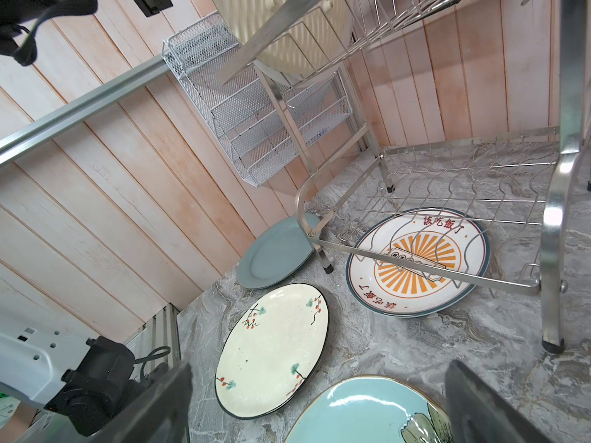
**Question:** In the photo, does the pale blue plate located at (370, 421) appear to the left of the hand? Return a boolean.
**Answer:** False

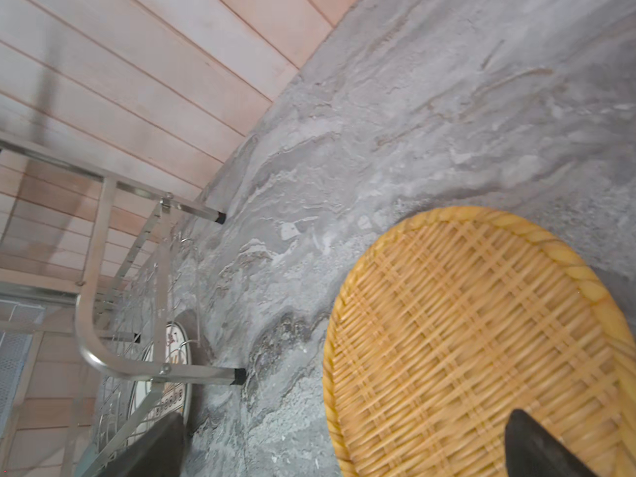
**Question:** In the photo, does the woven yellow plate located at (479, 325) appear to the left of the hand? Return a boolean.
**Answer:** False

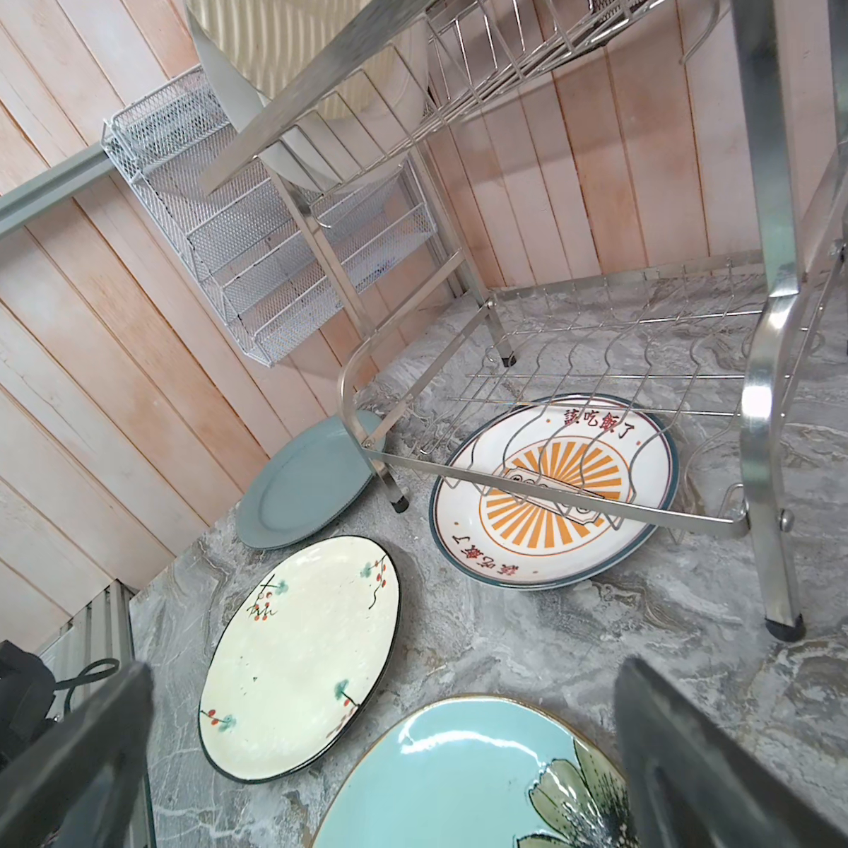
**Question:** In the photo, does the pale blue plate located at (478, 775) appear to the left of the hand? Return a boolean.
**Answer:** False

